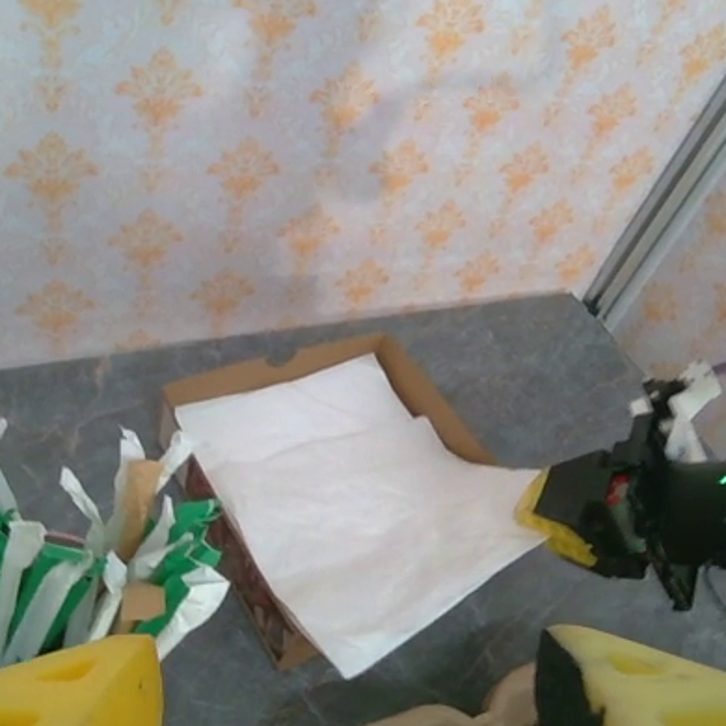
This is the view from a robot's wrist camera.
Q1. camera to the napkin at pixel (x=345, y=509) distance pls
(in cm)
A1. 53.2cm

